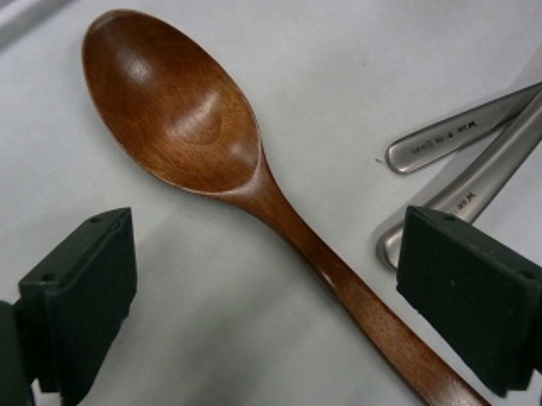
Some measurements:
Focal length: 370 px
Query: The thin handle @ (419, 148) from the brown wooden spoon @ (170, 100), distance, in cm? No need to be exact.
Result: The thin handle @ (419, 148) and the brown wooden spoon @ (170, 100) are 9cm apart.
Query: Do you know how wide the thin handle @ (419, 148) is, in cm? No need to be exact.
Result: The span of the thin handle @ (419, 148) from edge to edge is 1cm.
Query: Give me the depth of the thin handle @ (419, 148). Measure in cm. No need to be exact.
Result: The thin handle @ (419, 148) is at a depth of 14cm.
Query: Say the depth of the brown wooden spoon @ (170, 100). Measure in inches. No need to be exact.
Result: The distance between the lens and the brown wooden spoon @ (170, 100) is 5in.
